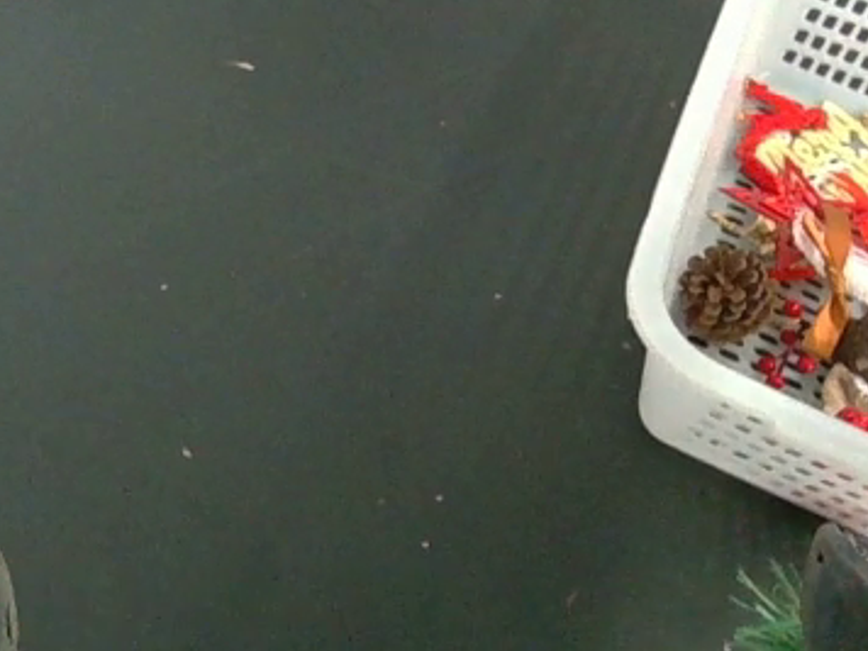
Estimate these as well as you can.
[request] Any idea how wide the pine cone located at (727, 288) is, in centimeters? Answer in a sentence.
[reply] The estimated width of the pine cone located at (727, 288) is 3.9 centimeters.
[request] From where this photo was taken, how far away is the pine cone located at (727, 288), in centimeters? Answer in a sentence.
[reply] Seen from the camera, the pine cone located at (727, 288) lies at a depth of 43.2 centimeters.
